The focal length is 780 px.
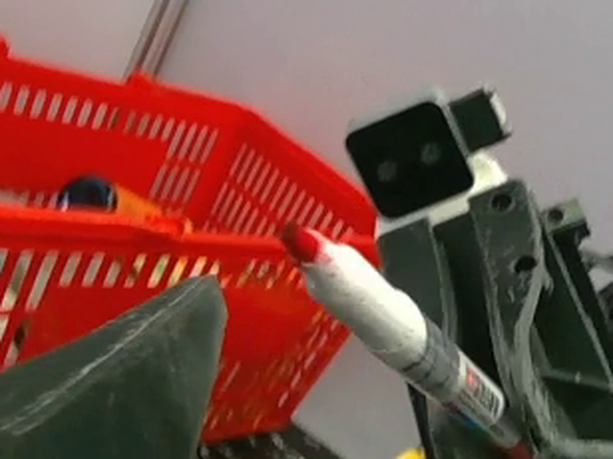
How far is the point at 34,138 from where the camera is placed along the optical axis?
0.762 m

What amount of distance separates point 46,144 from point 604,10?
0.544 m

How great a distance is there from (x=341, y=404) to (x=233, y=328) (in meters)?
0.261

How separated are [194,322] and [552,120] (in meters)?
0.662

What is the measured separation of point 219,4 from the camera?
908 millimetres

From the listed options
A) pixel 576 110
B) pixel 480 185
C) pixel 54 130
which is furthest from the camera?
pixel 54 130

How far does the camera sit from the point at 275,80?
88.1cm

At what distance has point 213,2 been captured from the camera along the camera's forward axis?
91.1 centimetres

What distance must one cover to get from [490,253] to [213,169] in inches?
26.96

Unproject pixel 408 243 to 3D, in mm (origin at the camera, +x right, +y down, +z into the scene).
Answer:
(36, 5, 269)

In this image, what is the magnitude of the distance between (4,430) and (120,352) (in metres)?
0.028

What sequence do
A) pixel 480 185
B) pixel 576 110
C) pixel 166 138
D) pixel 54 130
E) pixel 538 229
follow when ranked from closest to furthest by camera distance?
1. pixel 538 229
2. pixel 480 185
3. pixel 576 110
4. pixel 54 130
5. pixel 166 138

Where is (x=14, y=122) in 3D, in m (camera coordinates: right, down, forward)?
(-0.262, -0.099, 0.746)

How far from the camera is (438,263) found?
25.6cm

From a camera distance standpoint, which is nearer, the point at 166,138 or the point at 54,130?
the point at 54,130

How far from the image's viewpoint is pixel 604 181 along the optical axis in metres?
0.713

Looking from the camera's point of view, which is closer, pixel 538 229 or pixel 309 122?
pixel 538 229

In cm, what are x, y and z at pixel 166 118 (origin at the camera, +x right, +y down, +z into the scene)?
(-14.5, -11.8, 84.2)

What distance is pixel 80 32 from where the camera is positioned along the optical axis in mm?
857

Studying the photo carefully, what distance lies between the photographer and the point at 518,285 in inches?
8.87

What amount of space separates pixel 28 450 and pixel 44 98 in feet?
2.353

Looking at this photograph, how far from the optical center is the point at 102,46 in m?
0.895
